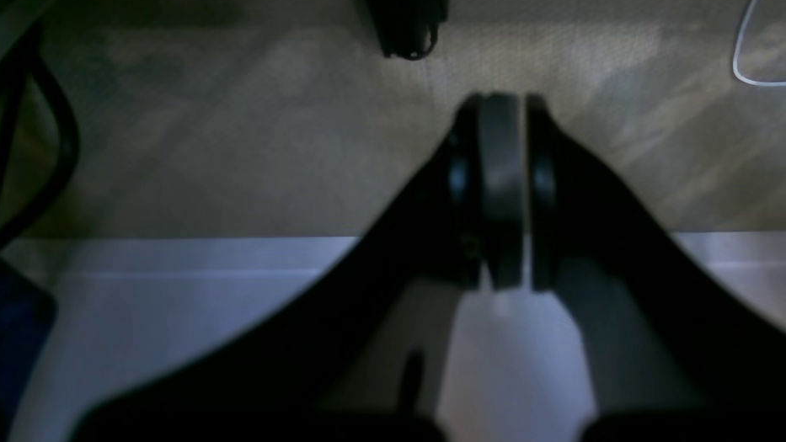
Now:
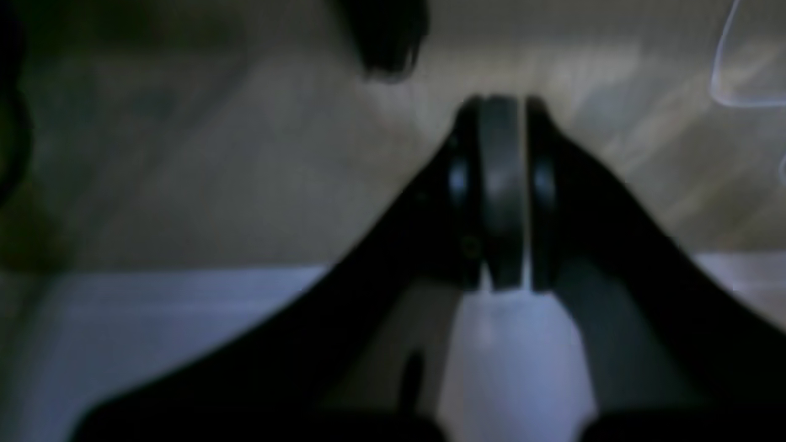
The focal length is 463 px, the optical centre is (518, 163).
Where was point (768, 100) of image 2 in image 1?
out of view
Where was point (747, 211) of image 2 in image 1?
[762, 191]
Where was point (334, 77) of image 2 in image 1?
[353, 56]
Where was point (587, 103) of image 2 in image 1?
[605, 84]
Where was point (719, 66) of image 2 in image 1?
[741, 51]
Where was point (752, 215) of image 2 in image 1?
[767, 195]
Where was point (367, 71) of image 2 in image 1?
[386, 50]
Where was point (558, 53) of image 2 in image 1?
[578, 33]
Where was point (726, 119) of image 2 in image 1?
[746, 101]
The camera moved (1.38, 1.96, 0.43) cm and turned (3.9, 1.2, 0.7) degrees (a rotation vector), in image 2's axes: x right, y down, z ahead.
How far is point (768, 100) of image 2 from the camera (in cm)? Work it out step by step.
In image 1: out of view, so can't triangulate
Depth by eye ≈ 87.9 cm
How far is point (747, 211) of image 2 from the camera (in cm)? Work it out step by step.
In image 1: (762, 191)
Lens distortion: small
Corrected for the turn = (762, 191) rotated by (-3.9, -1.2, -0.7) degrees = (752, 219)
Disparity in y = 219 - 211 = 8 px, too small to triangulate
Depth by eye ≈ 111.2 cm
